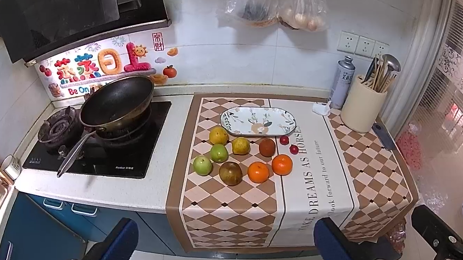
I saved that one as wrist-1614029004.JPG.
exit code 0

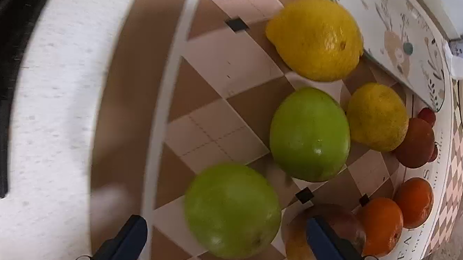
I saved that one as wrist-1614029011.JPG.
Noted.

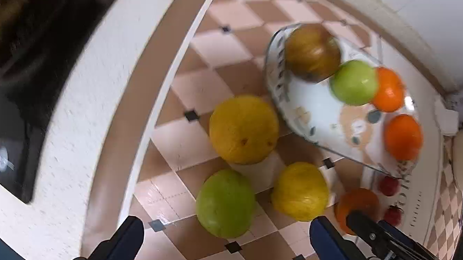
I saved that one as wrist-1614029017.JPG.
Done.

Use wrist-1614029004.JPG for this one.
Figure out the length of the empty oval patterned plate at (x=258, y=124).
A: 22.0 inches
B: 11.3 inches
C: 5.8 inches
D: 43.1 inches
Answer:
B
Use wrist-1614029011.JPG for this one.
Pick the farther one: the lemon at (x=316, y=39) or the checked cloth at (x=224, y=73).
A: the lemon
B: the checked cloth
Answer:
B
